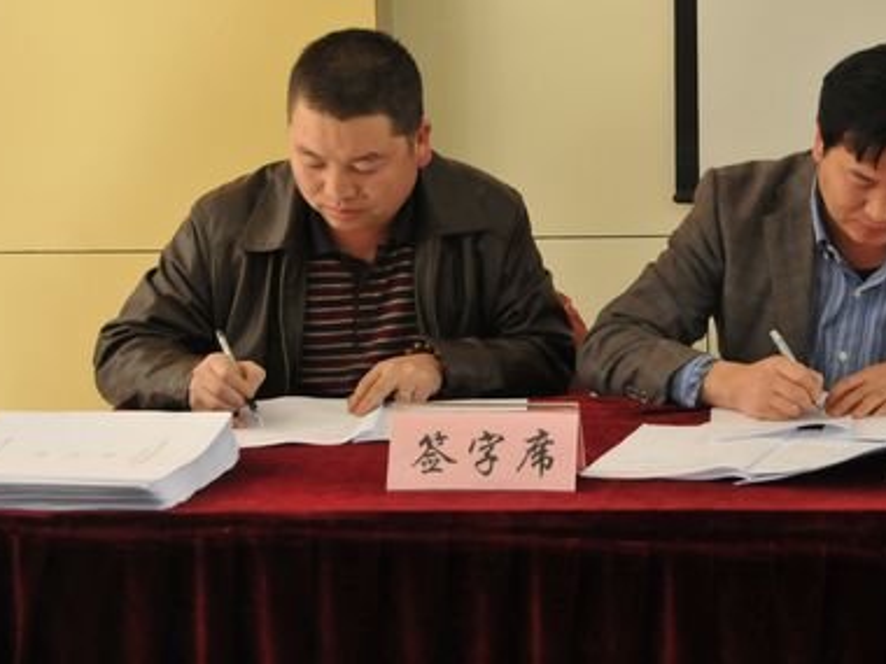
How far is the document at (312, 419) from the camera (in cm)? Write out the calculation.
Endpoints: (237, 423), (389, 419)
Physical span: about 16.6 cm
Span in the image = sqrt((389 - 237)^2 + (423 - 419)^2) = 152 px
Focal length: about 1990 px
Depth = focal length * physical span / span in the image = 1990 * 16.6 / 152 = 217.3 cm
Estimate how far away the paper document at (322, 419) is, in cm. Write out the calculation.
Endpoints: (237, 423), (389, 419)
Physical span: about 16.6 cm
Span in the image = sqrt((389 - 237)^2 + (423 - 419)^2) = 152 px
Depth = focal length * physical span / span in the image = 1990 * 16.6 / 152 = 217.3 cm
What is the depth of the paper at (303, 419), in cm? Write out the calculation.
Endpoints: (237, 423), (389, 419)
Physical span: about 16.6 cm
Span in the image = sqrt((389 - 237)^2 + (423 - 419)^2) = 152 px
Depth = focal length * physical span / span in the image = 1990 * 16.6 / 152 = 217.3 cm
